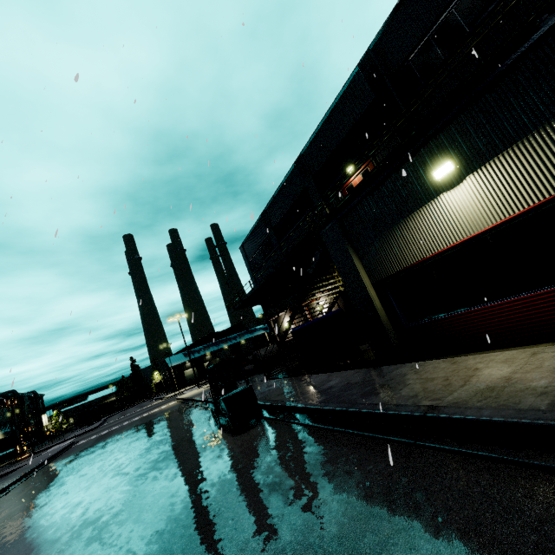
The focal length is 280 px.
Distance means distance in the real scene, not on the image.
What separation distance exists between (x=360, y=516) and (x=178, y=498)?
421 cm

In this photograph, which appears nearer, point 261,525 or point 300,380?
point 261,525

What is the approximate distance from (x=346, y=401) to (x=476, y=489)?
3829mm

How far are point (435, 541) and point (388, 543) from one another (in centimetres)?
43

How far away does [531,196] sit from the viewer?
5.28 m

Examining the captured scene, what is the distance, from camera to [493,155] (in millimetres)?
5621

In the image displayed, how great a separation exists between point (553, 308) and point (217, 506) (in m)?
7.16

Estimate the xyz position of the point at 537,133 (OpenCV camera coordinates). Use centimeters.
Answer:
(470, -260, 502)

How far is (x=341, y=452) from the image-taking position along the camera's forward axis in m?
4.82

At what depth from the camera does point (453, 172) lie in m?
6.31

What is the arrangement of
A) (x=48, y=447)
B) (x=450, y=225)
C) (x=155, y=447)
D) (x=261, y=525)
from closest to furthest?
(x=261, y=525) → (x=450, y=225) → (x=155, y=447) → (x=48, y=447)

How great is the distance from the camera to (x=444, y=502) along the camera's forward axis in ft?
9.43

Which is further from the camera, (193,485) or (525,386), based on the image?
(193,485)

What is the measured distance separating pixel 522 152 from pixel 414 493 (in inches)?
240

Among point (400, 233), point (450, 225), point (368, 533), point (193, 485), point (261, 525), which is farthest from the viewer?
point (400, 233)

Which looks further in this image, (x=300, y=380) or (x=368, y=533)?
(x=300, y=380)

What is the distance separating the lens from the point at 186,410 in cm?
2045

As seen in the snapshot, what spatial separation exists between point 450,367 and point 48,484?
17575 millimetres

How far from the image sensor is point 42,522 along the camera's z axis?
7562mm

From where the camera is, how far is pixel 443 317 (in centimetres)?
725

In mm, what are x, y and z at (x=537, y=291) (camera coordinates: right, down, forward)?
(5206, 287, 5562)

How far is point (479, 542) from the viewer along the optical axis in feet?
7.61

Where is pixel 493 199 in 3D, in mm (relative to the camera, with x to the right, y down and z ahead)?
(4508, -1617, 5781)
